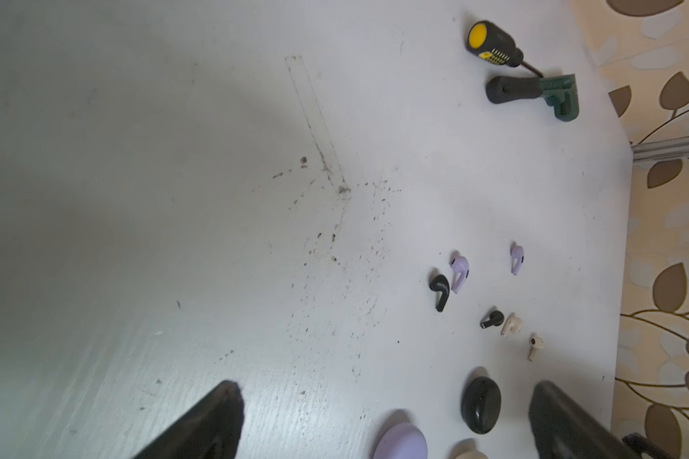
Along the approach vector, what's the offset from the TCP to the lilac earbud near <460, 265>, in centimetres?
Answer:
17.1
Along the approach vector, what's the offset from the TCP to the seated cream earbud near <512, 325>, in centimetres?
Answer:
20.1
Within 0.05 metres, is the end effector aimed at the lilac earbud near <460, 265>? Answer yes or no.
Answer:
no
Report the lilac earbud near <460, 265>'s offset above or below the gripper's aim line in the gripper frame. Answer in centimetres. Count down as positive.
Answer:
6.4
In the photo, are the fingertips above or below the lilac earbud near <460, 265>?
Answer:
below
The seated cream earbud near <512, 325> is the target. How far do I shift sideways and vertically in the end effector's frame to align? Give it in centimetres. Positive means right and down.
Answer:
[15.1, 16.2]
